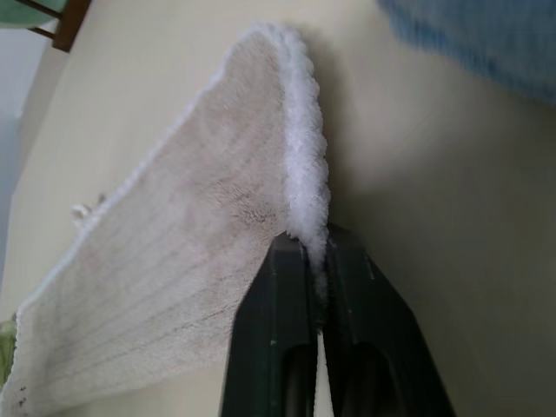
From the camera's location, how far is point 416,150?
8.7cm

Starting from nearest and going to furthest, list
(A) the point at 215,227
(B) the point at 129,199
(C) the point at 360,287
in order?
(C) the point at 360,287 < (A) the point at 215,227 < (B) the point at 129,199

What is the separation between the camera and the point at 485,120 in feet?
0.251

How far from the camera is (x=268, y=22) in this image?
0.120m

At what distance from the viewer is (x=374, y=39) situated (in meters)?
0.097

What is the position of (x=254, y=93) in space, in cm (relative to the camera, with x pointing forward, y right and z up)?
(11.5, -0.6, 3.8)

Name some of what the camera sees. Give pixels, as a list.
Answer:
- white cord (304, 174)

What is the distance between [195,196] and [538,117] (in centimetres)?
10.4

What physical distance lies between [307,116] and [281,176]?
0.019 meters

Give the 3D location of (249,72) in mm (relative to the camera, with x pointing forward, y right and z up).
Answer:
(117, -8, 46)

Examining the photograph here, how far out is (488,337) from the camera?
72mm

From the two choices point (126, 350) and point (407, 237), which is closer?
point (407, 237)

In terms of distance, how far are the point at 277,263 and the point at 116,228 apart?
0.135 m

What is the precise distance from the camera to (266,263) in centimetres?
7.3

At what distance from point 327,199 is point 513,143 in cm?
4.2

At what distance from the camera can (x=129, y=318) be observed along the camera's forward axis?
0.155 meters

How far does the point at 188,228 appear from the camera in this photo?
0.426 ft

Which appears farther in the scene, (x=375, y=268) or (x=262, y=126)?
(x=262, y=126)
